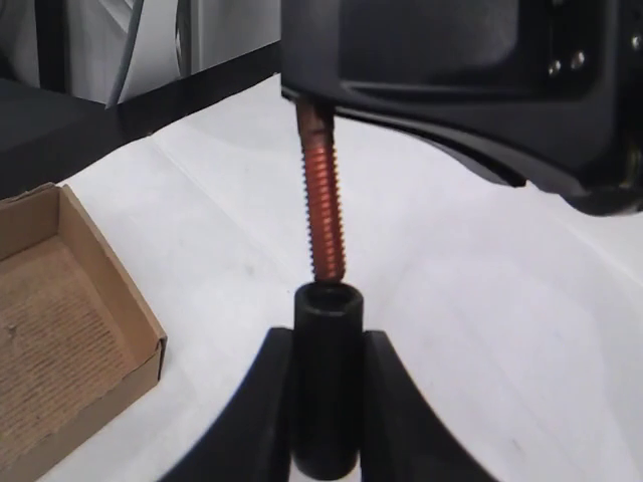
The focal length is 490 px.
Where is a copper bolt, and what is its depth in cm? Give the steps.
Pixel: (322, 201)
Edges: (313, 105), (332, 280)
Size in pixels = sqrt((332 - 313)**2 + (280 - 105)**2) = 176 px
True size ~ 3.8 cm
Depth = focal length * true size / size in pixels = 490 * 3.8 / 176 = 10.6 cm
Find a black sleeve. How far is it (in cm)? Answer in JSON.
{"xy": [326, 382], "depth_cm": 10.2}
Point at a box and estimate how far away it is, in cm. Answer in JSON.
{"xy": [60, 331], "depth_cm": 30.1}
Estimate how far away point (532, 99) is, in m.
0.10
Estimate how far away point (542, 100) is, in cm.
9.6
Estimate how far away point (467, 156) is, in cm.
11.4
